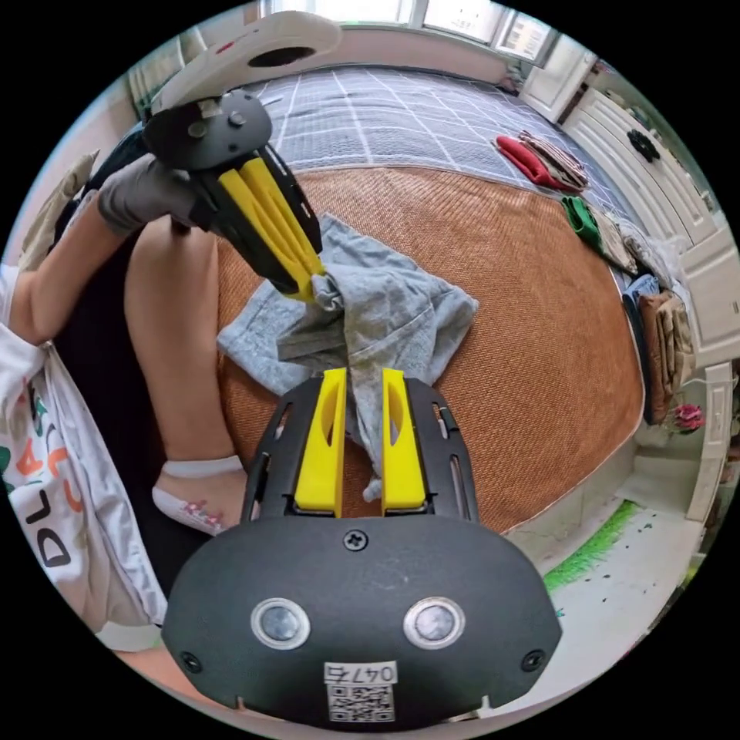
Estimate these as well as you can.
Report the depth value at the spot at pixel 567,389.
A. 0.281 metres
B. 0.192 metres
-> A
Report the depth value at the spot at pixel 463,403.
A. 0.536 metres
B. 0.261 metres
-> B
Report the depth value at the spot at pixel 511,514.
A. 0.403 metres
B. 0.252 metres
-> B
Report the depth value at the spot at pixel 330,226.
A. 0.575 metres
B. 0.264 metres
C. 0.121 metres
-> B
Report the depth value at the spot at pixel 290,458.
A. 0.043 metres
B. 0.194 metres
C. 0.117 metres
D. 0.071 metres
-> D
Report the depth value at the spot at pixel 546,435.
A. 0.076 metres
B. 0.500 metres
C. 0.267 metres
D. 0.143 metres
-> C
